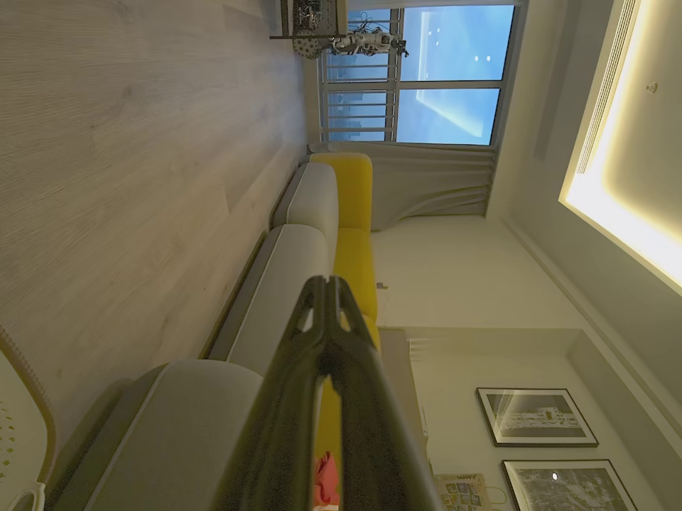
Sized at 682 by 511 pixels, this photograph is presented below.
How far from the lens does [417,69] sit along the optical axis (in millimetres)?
3605

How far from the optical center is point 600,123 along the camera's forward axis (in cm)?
287.8

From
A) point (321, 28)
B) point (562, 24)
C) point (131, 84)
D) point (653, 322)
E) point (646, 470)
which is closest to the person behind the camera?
point (131, 84)

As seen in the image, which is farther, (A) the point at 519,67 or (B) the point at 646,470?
(A) the point at 519,67

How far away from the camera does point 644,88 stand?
2.543 m

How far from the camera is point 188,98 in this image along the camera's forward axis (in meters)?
1.028

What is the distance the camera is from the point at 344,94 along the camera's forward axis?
3.771 metres

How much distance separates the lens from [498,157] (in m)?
3.800

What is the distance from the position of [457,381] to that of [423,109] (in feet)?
9.302

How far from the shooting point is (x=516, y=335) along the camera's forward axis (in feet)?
8.594

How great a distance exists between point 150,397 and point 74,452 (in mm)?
160

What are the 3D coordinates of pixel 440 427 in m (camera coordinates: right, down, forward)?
(0.620, 1.084, 2.209)

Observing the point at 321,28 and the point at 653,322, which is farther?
the point at 321,28

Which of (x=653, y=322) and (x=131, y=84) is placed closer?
(x=131, y=84)

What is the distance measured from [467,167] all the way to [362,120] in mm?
1297

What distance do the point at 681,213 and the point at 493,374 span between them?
1.685 m

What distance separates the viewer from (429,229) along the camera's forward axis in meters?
3.911

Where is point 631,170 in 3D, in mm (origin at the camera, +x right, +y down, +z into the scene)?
(2293, -671, 2683)

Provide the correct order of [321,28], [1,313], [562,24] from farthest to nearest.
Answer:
[562,24]
[321,28]
[1,313]

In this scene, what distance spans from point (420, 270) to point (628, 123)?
6.716 ft

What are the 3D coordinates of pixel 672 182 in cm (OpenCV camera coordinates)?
(231.3, -51.2, 234.7)

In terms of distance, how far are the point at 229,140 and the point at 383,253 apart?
230.8 cm

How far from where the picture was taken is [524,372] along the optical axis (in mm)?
2597
